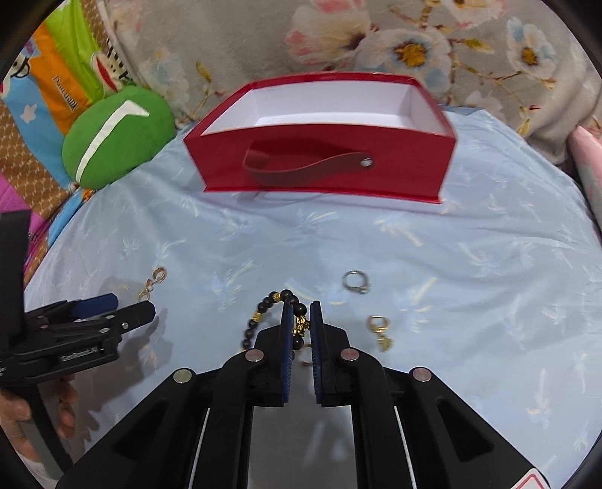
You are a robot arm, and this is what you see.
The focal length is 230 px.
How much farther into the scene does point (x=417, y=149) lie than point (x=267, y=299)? 1.0 inches
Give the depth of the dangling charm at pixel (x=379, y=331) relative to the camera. 6.2 inches
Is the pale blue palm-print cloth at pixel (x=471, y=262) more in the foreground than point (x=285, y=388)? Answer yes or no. No
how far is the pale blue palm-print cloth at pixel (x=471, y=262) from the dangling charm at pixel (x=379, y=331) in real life 4.8 inches
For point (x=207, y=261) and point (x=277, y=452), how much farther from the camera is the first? 4.5 inches
